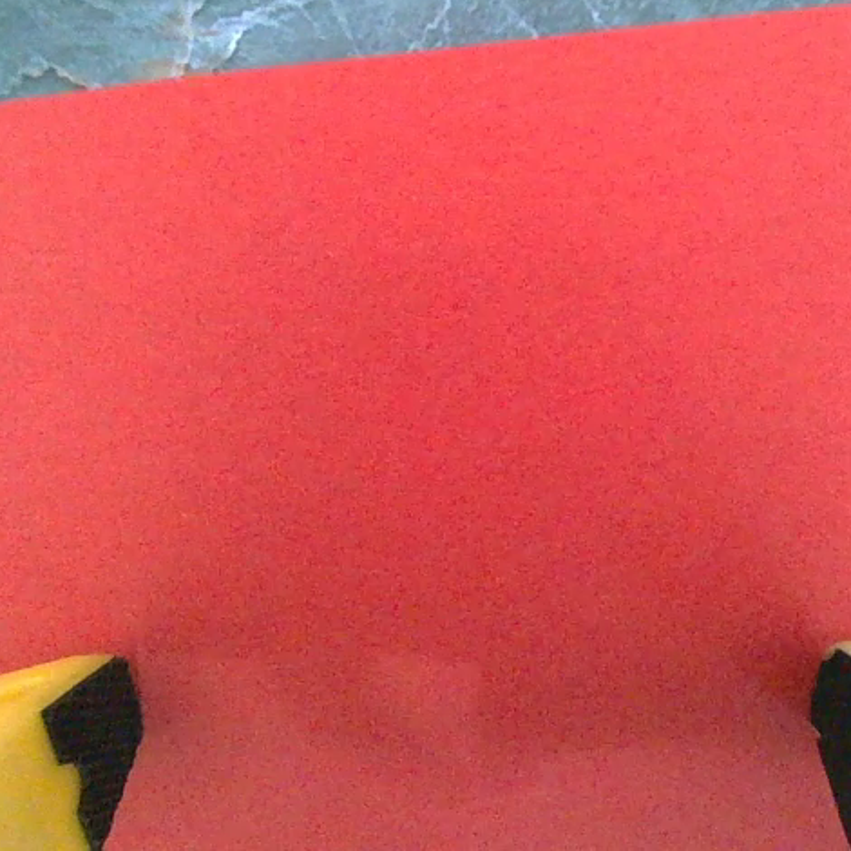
### what's the in-plane offset to the red sheet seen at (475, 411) from the tool tip's line
Report lengths in mm. Reply in plain English.
Aiming the tool tip at the red sheet without moving forward requires 1 mm to the left and 35 mm up.

### Robot, how far forward along the approach axis is the red sheet from your fingertips, in mm? Reply in plain English.
The approach-axis offset between the TCP and the red sheet is 9 mm.

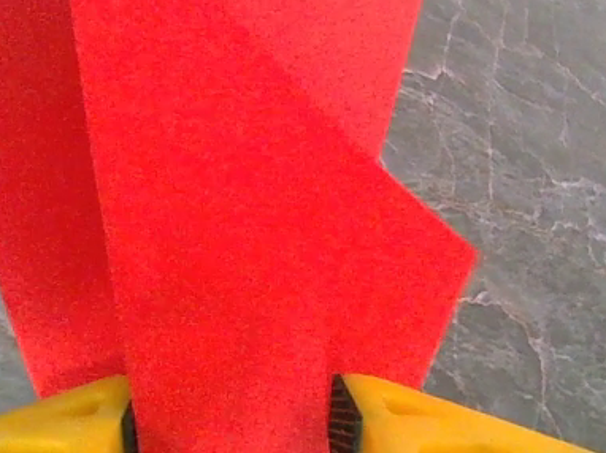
### what's the in-plane offset to the bowed red sheet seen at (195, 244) from the tool tip's line
Report lengths in mm. Reply in plain English.
Aiming the tool tip at the bowed red sheet without moving forward requires 7 mm to the left and 25 mm up.

### Robot, how far forward along the approach axis is the bowed red sheet from your fingertips, in mm? Reply in plain English.
The approach-axis offset between the TCP and the bowed red sheet is 6 mm.

